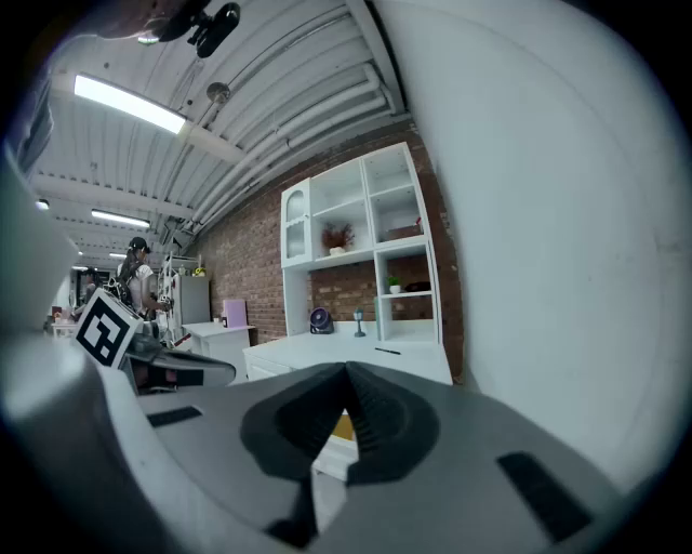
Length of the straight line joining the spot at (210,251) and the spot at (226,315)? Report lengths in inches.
65.8
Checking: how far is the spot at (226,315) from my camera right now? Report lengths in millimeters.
1626
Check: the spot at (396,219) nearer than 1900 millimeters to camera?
yes
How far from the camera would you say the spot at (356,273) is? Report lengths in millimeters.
1244
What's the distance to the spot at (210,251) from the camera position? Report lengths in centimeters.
246.4
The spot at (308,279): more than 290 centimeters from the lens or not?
no
